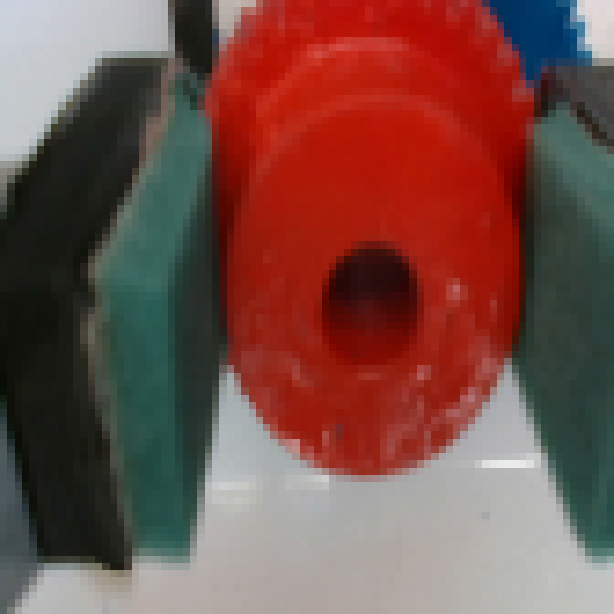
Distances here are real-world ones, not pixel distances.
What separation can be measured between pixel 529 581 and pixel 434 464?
12.0 cm

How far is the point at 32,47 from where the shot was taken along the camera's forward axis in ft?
0.907

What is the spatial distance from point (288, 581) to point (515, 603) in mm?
153

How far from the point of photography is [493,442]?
309 millimetres

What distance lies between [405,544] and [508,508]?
0.068m

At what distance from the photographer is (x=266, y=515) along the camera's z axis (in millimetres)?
319

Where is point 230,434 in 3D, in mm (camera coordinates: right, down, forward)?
(-45, 71, 305)

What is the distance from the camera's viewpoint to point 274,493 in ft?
1.033

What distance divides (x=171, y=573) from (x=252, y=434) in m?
0.114

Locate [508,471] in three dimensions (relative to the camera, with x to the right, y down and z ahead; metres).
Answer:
(0.119, 0.099, 0.316)

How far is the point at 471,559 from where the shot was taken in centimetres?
32.7

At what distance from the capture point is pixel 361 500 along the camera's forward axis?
316 millimetres

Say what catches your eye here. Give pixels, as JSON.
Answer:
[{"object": "red gear", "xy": [361, 259]}]

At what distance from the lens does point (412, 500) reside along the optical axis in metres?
0.317

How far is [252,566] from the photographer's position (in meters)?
0.326
